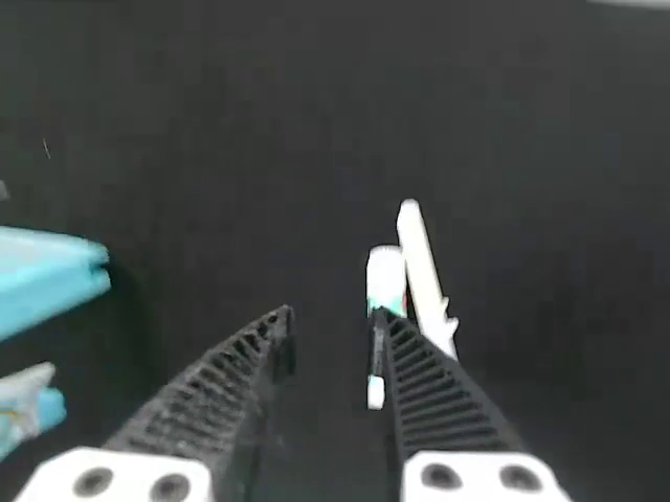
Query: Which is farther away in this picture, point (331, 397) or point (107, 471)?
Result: Point (331, 397)
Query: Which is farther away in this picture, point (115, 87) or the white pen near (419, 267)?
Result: Point (115, 87)
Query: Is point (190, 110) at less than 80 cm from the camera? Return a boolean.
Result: True
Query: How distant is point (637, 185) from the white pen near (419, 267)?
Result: 15.6 cm
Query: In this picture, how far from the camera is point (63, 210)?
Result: 29.5 cm
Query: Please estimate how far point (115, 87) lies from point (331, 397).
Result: 25.5 cm
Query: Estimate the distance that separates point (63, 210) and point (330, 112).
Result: 18.2 cm
